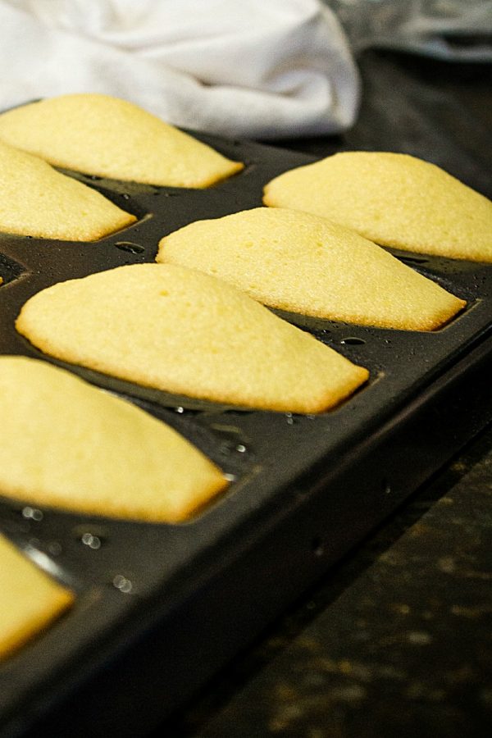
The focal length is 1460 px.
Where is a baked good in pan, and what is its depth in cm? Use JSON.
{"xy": [186, 340], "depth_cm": 28.6}
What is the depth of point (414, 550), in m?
0.277
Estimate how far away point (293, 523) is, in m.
0.253
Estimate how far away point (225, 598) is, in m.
0.242
